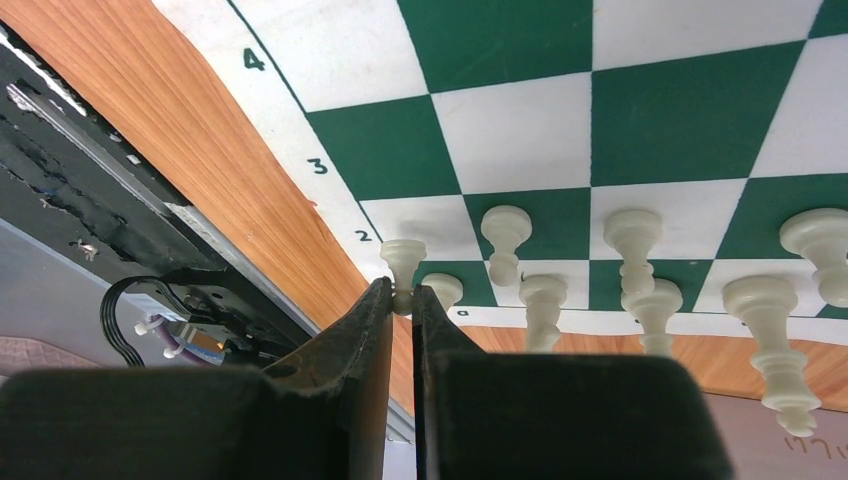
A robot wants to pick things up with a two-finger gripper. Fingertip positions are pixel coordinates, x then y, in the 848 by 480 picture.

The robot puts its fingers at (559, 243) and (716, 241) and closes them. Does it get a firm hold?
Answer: Yes

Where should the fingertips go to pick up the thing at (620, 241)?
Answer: [[593, 236], [677, 244]]

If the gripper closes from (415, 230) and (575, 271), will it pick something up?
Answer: Yes

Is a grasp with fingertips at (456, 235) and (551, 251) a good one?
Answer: Yes

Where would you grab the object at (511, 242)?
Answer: [[450, 237], [564, 250]]

